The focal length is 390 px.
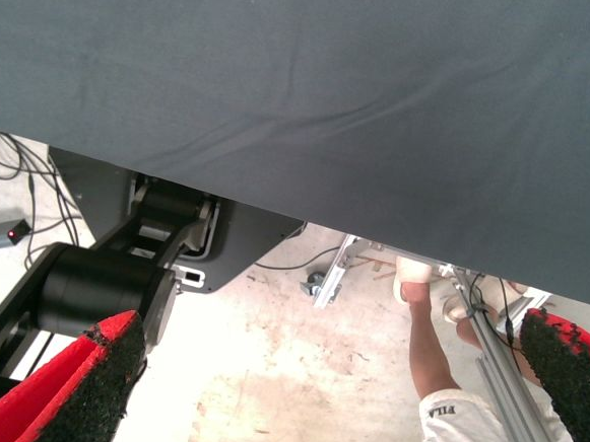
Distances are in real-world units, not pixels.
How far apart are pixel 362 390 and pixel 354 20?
6.157ft

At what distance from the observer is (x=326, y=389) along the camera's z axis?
5.997 ft

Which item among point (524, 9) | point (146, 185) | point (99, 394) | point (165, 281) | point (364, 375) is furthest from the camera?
point (364, 375)

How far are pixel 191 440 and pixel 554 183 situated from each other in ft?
7.439

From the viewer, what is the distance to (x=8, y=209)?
1313 millimetres

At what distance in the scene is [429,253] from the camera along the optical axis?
0.975 feet

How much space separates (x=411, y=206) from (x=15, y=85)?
0.871ft

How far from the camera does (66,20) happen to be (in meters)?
0.217

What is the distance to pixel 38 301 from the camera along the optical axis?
495mm

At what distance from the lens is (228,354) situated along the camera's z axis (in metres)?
1.713

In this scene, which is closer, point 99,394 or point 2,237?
point 99,394

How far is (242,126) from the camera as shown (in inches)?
9.75

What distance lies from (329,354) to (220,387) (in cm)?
55.6

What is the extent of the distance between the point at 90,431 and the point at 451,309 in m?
1.442

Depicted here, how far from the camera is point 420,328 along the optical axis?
1139 millimetres

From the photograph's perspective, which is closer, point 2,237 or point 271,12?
point 271,12

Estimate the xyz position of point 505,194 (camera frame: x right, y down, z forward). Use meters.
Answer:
(0.147, -0.019, 0.269)

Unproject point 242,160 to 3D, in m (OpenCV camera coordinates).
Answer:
(-0.035, -0.040, 0.260)

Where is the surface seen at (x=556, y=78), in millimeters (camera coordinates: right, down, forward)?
(157, -85, 229)

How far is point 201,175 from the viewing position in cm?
26.6

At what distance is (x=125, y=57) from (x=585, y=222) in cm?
33.0

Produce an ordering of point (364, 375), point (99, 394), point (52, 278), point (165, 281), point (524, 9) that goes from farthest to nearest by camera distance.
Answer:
point (364, 375)
point (165, 281)
point (52, 278)
point (524, 9)
point (99, 394)

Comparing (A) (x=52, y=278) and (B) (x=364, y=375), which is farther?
(B) (x=364, y=375)
